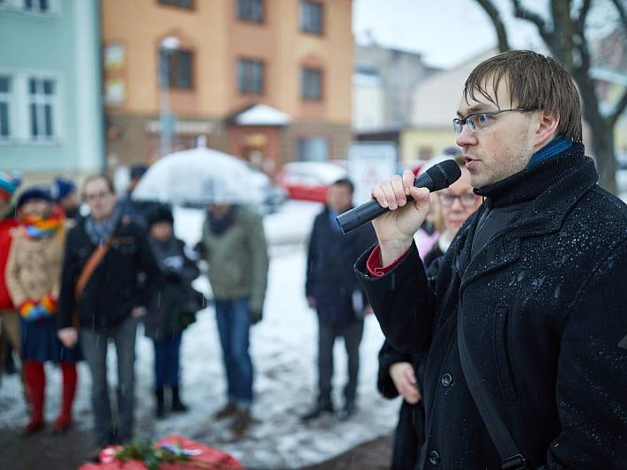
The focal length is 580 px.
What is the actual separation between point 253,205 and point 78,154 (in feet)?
54.8

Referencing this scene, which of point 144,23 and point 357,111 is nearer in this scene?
point 144,23

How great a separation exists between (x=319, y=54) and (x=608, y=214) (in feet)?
95.9

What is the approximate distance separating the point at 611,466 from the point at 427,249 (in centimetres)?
239

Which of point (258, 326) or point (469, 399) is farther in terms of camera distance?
point (258, 326)

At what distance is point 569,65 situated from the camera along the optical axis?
9.71 meters

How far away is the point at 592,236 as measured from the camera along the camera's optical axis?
1.37 meters

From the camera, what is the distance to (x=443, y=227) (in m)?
3.64

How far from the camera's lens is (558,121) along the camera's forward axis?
4.95 ft

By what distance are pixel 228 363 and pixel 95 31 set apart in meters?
18.3

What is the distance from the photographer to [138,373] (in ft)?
19.4

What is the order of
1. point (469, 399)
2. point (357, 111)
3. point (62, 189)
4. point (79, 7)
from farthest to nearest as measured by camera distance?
point (357, 111)
point (79, 7)
point (62, 189)
point (469, 399)

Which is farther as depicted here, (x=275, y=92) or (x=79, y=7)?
(x=275, y=92)

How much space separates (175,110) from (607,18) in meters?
16.1

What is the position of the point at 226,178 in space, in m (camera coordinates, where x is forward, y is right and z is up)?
(6.60, -0.99, 0.64)

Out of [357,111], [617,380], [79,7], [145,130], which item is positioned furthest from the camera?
[357,111]

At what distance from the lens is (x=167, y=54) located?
2303 centimetres

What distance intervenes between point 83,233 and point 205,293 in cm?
519

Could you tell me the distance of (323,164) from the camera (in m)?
23.1

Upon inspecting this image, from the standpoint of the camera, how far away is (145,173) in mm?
7394

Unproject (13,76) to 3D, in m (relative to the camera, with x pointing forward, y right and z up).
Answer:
(18.50, -9.52, 5.04)

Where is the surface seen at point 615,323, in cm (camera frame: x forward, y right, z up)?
(129, 67, -19)

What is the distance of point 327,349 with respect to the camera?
492 centimetres
